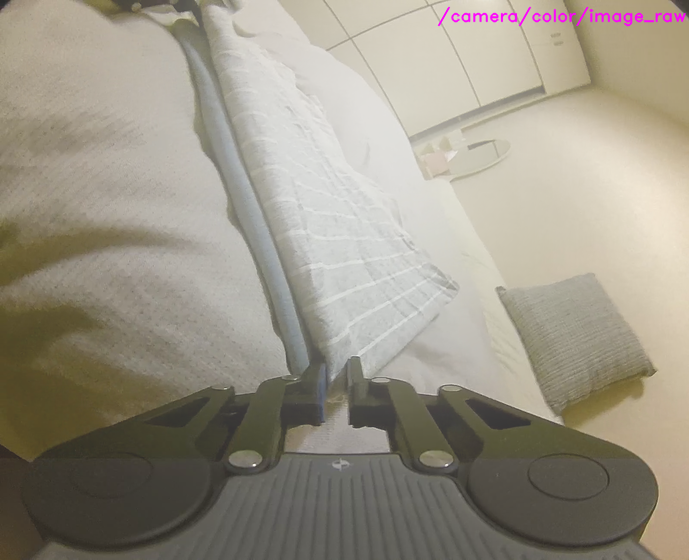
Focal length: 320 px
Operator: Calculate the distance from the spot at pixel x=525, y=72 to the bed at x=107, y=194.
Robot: 2.069 metres
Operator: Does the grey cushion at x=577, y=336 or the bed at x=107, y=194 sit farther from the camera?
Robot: the grey cushion
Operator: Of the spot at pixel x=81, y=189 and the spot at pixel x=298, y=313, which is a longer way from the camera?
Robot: the spot at pixel x=298, y=313
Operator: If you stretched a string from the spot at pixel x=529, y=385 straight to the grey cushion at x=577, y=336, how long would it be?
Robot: 0.191 metres
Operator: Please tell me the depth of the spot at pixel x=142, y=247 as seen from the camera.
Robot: 0.086 metres
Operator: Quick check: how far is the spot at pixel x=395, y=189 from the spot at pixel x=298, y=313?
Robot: 0.403 metres
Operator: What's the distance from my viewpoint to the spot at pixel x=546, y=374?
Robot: 0.590 metres
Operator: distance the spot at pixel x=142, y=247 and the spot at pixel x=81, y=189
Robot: 0.029 metres
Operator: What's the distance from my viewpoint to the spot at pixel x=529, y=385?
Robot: 0.562 metres
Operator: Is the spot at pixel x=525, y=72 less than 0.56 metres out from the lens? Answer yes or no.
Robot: no
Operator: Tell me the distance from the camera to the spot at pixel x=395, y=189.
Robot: 0.493 metres
